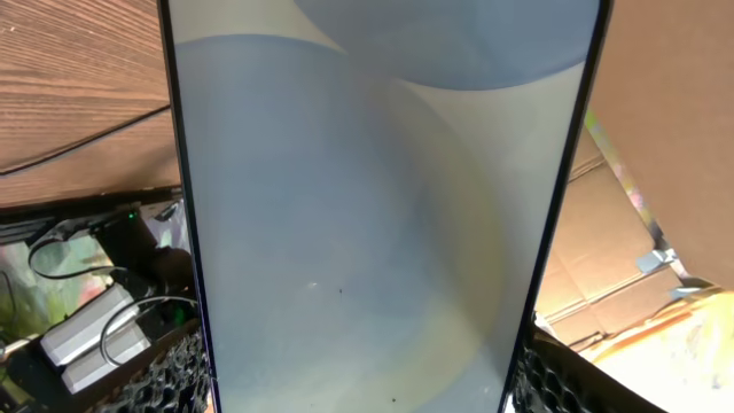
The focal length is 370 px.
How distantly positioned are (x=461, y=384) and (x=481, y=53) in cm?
7.4

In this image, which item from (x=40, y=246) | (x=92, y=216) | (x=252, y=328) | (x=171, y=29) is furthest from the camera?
(x=92, y=216)

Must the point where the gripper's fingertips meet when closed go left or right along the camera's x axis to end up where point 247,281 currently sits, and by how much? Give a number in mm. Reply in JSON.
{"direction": "left", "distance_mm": 26}

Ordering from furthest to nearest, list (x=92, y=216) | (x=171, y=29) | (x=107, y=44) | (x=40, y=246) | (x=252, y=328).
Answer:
(x=92, y=216) > (x=40, y=246) > (x=107, y=44) > (x=252, y=328) > (x=171, y=29)

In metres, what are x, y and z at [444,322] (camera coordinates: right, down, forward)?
(0.017, 0.026, 0.084)

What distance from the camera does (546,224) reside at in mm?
76

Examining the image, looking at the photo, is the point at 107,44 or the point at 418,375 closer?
the point at 418,375

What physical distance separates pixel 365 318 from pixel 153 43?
313mm

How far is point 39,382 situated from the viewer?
0.54 m

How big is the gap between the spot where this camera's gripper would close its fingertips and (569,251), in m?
1.00

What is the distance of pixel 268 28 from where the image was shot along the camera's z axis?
0.07 m

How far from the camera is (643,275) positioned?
924 millimetres

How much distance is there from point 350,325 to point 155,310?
0.51 m

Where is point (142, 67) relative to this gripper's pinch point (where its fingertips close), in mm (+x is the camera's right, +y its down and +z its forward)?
(-190, -152, 217)

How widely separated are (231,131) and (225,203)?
15mm

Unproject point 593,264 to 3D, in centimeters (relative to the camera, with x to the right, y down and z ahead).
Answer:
(57.3, 14.6, 94.1)

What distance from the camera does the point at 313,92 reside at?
0.07 metres

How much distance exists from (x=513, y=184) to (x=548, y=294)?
1029mm

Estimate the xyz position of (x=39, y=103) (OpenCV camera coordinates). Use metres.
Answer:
(-0.251, -0.079, 0.281)

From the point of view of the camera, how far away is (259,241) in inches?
3.11

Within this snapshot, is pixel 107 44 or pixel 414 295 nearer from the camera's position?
pixel 414 295

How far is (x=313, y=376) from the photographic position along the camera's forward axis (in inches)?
3.55

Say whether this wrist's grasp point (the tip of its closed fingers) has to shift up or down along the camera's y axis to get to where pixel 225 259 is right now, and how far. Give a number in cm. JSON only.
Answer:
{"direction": "up", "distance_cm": 2.2}

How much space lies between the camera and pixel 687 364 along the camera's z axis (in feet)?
3.08

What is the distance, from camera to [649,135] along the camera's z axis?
0.69 metres

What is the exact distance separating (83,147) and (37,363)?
0.40 m
